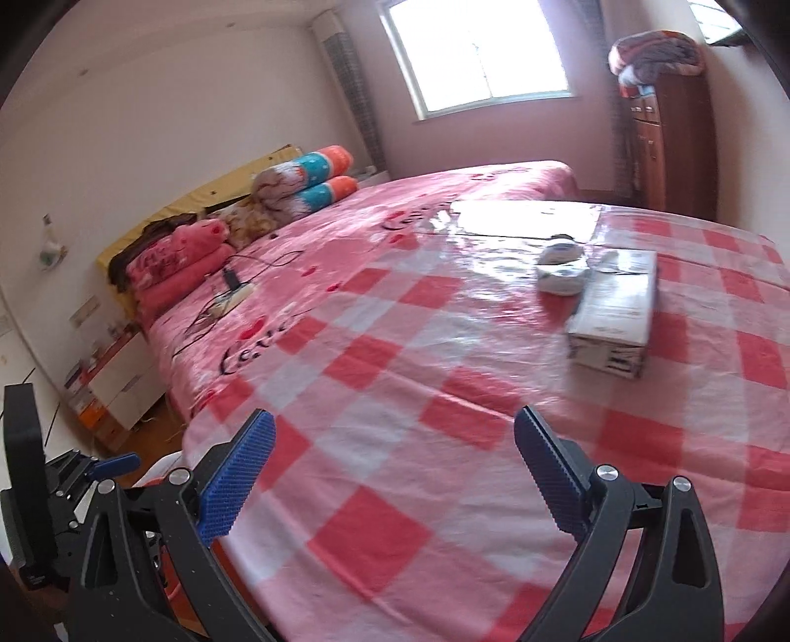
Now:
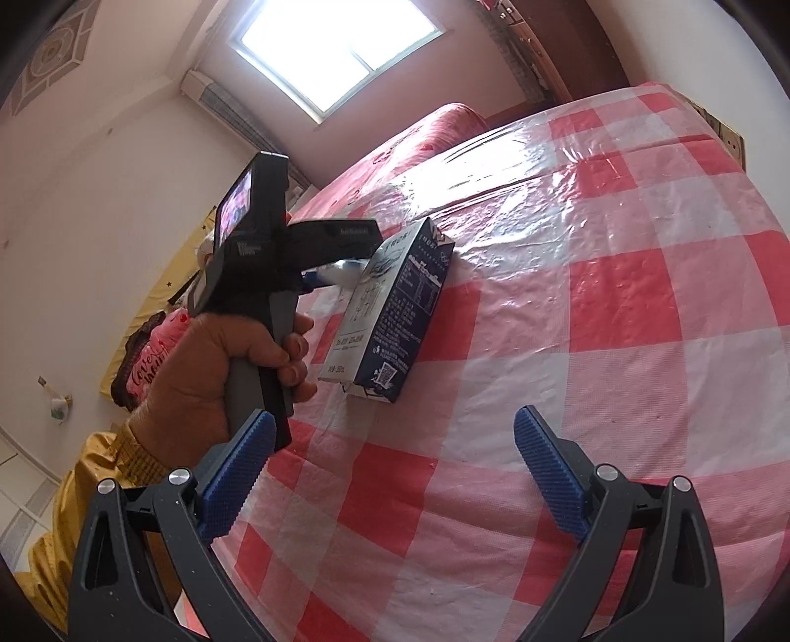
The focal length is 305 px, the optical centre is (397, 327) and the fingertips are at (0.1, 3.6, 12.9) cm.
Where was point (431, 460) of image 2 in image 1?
[677, 429]
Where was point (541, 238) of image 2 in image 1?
[717, 307]
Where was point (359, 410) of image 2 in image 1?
[591, 379]
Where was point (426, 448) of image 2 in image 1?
[672, 420]
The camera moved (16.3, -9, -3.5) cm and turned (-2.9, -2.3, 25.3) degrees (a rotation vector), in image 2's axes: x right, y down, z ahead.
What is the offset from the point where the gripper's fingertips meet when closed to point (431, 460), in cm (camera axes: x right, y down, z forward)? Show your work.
In image 1: (677, 429)
Lens distortion: too large to triangulate
Estimated depth ~ 14.2 cm
Right of the camera ~ 1.7 cm
Down from the camera ~ 6.7 cm
Offset = (right, down, depth) - fingertips = (1.7, 6.7, 14.2) - (0.1, 3.6, 12.9) = (1.6, 3.1, 1.3) cm
Would the fingertips close on that exact spot? no
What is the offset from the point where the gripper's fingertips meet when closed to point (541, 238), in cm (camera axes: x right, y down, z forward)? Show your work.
In image 1: (717, 307)
Lens distortion: too large to triangulate
Estimated depth ~ 17.2 cm
Right of the camera ~ 9.2 cm
Down from the camera ~ -5.6 cm
Offset = (right, down, depth) - fingertips = (9.2, -5.6, 17.2) - (0.1, 3.6, 12.9) = (9.1, -9.2, 4.3) cm
Would the fingertips close on that exact spot? no
